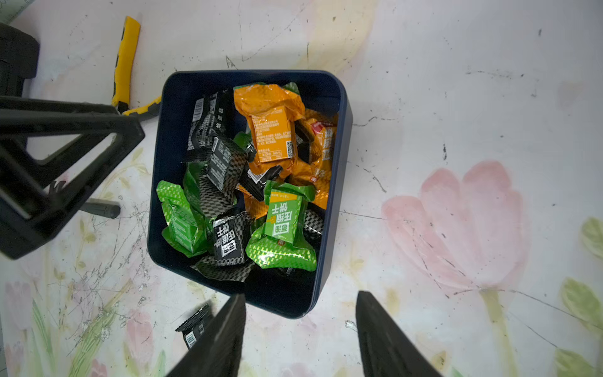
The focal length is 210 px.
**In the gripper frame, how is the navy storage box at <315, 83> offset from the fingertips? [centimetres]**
right: 1.3, up: 8.0, forward: 13.9

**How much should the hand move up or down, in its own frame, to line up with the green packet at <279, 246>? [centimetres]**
down: 4.5

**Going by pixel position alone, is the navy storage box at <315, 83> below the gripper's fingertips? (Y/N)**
N.

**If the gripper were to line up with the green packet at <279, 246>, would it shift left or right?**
left

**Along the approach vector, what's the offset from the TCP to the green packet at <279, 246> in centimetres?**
8.7

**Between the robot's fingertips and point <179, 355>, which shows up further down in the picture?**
Point <179, 355>.

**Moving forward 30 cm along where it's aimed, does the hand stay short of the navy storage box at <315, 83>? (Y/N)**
N.

